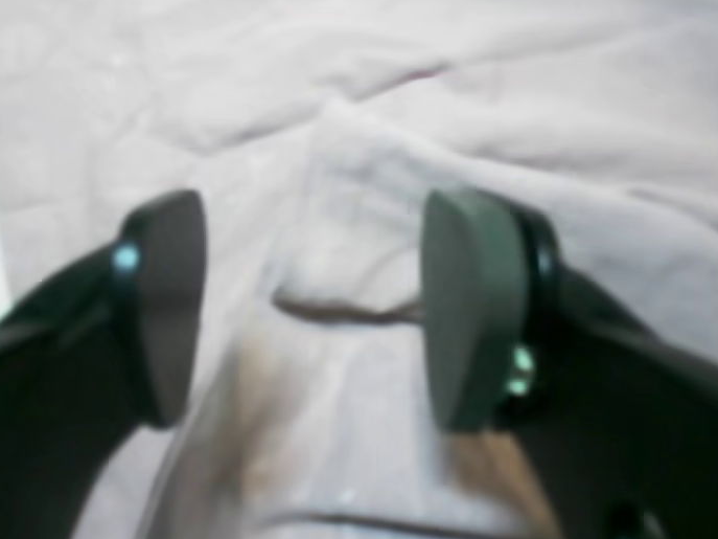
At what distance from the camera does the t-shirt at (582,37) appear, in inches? roughly 6.9 inches
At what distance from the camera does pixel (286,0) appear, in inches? roughly 7.2 inches
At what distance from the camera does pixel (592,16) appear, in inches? roughly 7.0 inches
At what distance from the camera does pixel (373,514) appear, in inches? roughly 5.6 inches
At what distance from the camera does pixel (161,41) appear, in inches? roughly 7.1 inches
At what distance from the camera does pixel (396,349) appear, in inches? roughly 6.1 inches
